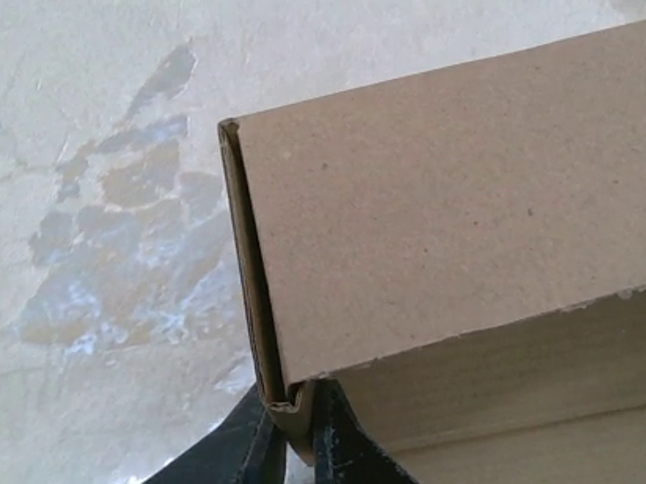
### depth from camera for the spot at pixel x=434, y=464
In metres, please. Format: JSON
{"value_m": 0.168}

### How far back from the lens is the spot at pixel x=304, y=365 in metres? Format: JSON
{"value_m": 0.084}

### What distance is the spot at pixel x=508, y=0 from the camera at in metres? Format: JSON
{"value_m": 0.221}

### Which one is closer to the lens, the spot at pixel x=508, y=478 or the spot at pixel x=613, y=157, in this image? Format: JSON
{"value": "spot at pixel x=613, y=157"}

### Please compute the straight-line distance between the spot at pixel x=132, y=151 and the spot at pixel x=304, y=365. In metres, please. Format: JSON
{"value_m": 0.153}

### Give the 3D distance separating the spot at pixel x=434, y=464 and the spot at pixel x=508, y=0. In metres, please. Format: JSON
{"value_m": 0.160}

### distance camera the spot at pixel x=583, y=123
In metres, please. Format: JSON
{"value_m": 0.094}

